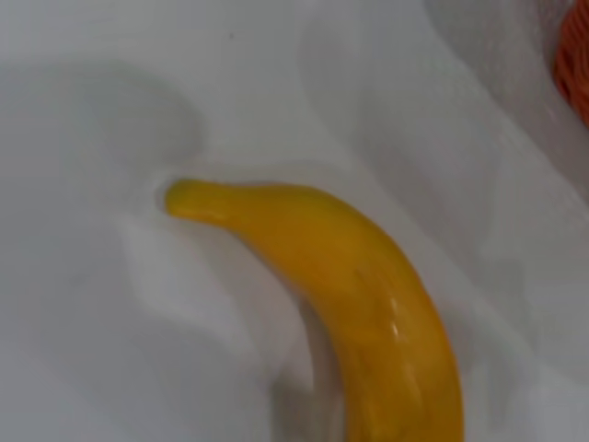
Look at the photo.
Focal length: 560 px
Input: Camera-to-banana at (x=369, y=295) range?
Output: Approx. 18.2 cm
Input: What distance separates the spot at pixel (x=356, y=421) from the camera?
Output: Approx. 18.8 cm
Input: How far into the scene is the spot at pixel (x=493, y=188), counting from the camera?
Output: Approx. 23.2 cm
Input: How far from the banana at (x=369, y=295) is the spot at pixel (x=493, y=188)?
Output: Approx. 8.6 cm
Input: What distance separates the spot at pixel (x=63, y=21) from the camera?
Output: Approx. 19.6 cm
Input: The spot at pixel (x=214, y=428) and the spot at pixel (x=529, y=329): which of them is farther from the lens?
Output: The spot at pixel (x=529, y=329)
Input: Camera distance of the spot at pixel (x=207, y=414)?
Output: Approx. 19.8 cm
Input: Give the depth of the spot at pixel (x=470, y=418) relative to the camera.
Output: Approx. 22.1 cm
